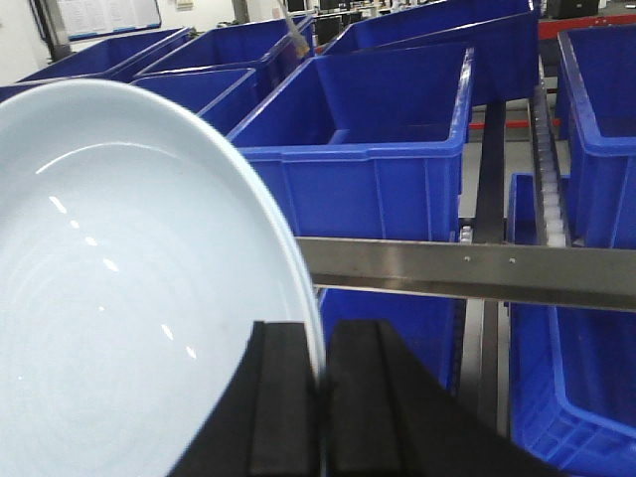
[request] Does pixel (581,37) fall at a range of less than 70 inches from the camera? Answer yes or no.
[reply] yes
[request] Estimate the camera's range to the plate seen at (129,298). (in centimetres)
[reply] 16.9 centimetres
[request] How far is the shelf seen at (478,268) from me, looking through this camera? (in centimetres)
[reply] 69.6 centimetres
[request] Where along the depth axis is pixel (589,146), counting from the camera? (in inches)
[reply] 22.2 inches
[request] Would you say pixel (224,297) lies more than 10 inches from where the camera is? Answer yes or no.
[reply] no
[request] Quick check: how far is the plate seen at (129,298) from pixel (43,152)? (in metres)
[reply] 0.060 metres
